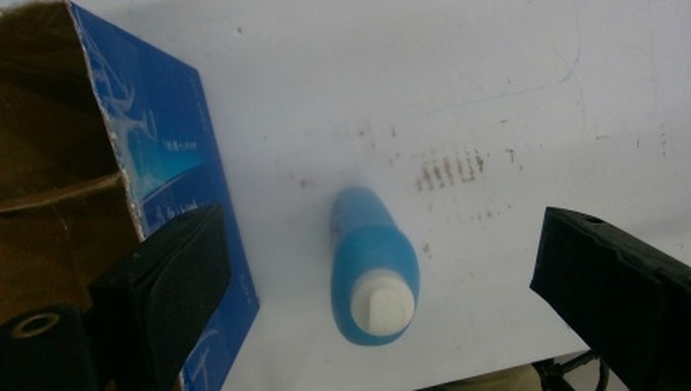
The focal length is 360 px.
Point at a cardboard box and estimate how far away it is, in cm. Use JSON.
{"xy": [70, 70], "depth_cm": 27.0}
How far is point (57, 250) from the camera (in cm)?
24.9
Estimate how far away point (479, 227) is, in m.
0.37
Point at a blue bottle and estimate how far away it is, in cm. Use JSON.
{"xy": [375, 276], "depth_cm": 18.1}
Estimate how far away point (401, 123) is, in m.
0.35
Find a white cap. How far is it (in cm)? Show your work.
Pixel: (382, 300)
Endpoints: (358, 280), (404, 326)
Span in the image = √((404 − 358)² + (326 − 280)²) = 65 px
Real span ≈ 3.3 cm
Depth = focal length × real span ÷ span in the image = 360 × 3.3 ÷ 65 = 18.3 cm
